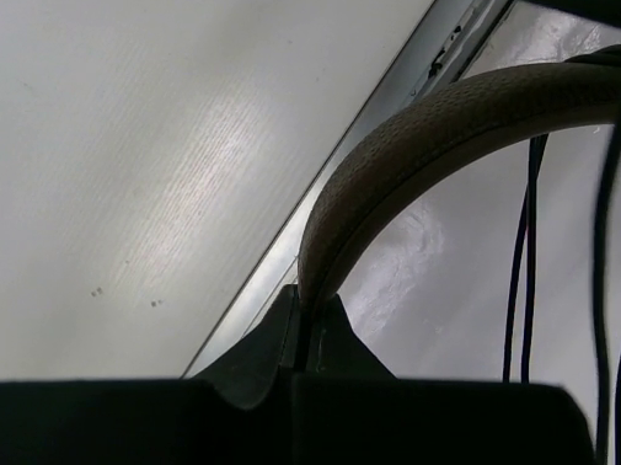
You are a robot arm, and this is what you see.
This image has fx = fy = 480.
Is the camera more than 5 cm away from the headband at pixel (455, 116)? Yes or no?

Yes

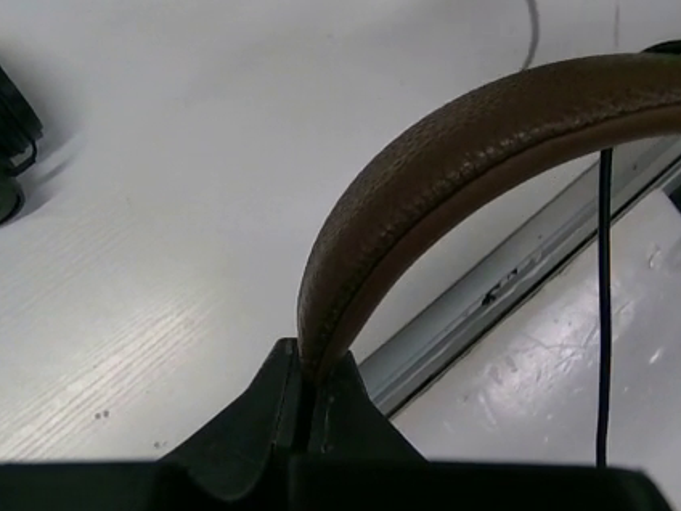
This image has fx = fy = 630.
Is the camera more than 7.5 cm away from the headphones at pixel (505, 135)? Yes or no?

Yes

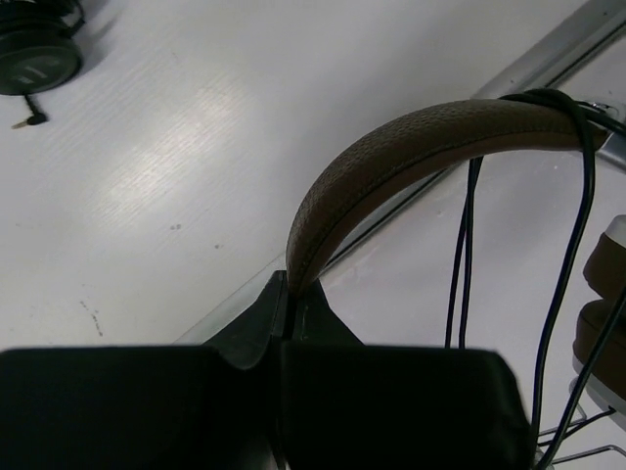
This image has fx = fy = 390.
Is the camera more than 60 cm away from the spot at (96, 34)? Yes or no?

No

